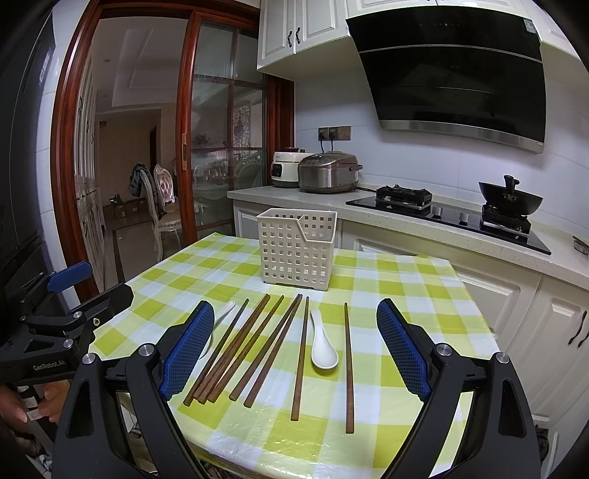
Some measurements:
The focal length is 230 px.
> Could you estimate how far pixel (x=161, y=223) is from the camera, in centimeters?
209.9 centimeters.
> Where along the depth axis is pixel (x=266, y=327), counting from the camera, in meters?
0.351 meters.
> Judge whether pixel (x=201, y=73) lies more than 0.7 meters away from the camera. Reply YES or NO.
YES.
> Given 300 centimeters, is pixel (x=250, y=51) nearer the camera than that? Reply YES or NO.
YES.
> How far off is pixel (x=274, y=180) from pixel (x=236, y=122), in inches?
20.7 inches.
